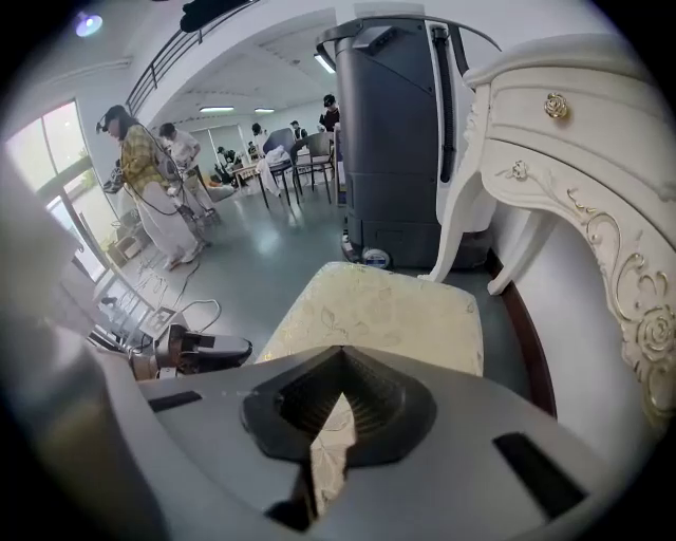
Between pixel 258,172 and pixel 458,241, what's closest to the camera? Pixel 458,241
Give me the depth of pixel 368,213. Approx. 63.9 cm
Compute the depth of pixel 287,273 in camera coordinates. Approx. 93.2 cm
In three-dimensional space, how far apart are pixel 368,213 and pixel 416,180? Approx. 22.9 cm
